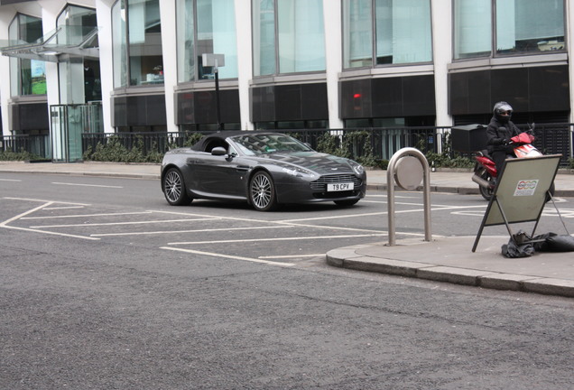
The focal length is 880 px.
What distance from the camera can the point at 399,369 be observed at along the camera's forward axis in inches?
202

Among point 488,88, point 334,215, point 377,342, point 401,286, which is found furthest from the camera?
point 488,88

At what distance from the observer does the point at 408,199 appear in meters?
17.2

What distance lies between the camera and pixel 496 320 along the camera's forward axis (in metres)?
6.32

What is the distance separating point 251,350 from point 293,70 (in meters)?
24.9

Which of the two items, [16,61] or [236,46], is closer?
[236,46]

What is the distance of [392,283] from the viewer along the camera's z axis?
26.1ft

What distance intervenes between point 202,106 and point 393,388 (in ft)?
94.4

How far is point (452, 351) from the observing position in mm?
5496

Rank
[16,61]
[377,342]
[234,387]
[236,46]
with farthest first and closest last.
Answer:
1. [16,61]
2. [236,46]
3. [377,342]
4. [234,387]

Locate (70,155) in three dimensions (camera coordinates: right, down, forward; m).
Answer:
(-9.68, -1.76, 39.38)

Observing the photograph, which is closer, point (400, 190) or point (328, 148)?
point (400, 190)

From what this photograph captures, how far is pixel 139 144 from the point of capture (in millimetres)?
34812

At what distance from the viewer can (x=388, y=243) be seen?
32.1 ft

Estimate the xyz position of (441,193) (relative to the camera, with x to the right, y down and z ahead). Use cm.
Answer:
(329, -3, 1870)

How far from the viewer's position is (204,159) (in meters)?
16.3

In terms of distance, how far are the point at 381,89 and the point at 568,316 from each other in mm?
20759

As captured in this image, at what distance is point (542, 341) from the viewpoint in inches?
223

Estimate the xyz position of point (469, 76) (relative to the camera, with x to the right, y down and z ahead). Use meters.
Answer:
(5.11, -3.32, 24.59)

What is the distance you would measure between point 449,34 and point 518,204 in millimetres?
17570

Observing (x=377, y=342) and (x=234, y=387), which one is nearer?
(x=234, y=387)

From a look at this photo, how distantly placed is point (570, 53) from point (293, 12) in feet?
34.5

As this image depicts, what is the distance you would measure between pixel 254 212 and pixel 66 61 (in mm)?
28268
